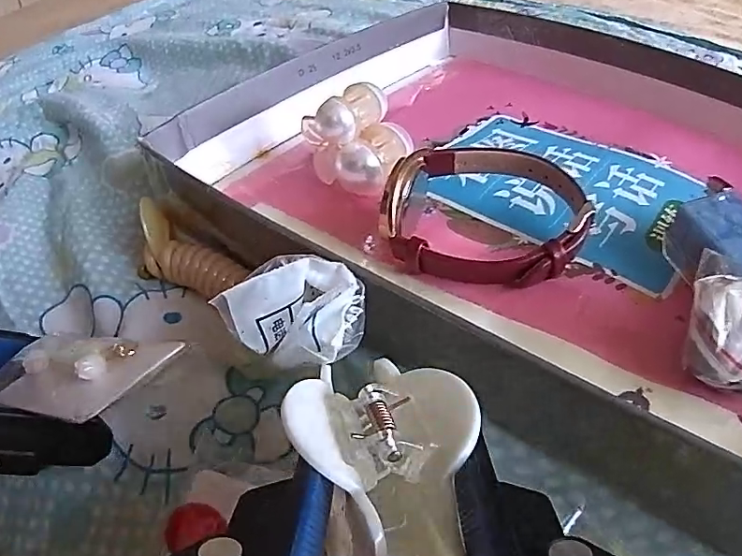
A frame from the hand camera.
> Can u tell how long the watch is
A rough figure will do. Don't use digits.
seven centimetres
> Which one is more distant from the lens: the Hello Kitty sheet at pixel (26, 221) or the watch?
the Hello Kitty sheet
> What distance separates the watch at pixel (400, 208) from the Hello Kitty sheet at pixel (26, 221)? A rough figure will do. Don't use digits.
twenty-one centimetres
